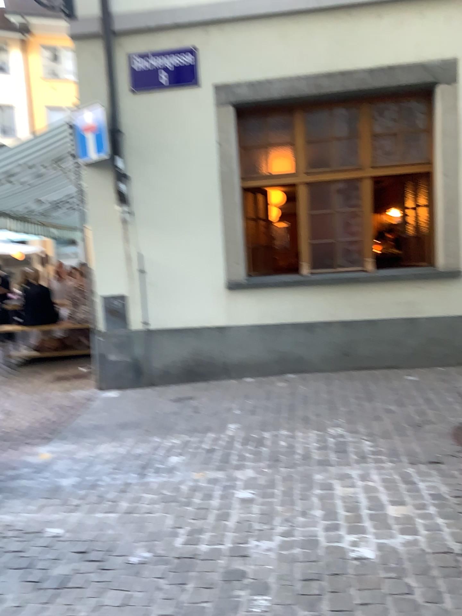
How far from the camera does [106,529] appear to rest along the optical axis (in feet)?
8.89

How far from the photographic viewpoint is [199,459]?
140 inches

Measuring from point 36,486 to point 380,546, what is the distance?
227 cm

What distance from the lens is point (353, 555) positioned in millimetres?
2258

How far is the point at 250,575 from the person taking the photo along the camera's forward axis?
86.4 inches

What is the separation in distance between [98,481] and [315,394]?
7.28ft

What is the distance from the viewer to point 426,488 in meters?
2.83

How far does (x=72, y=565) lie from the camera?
238 centimetres

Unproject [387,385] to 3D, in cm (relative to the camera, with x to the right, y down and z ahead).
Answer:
(150, 80, 487)

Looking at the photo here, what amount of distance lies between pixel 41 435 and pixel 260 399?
78.2 inches

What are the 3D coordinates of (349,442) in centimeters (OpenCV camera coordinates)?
(84, 99, 359)

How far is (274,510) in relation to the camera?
274 cm

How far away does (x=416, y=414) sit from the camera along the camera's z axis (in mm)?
4020

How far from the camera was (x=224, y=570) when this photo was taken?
2.25 meters

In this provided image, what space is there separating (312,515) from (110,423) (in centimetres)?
246

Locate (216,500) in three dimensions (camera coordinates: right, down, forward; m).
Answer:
(-0.08, 1.14, 2.92)
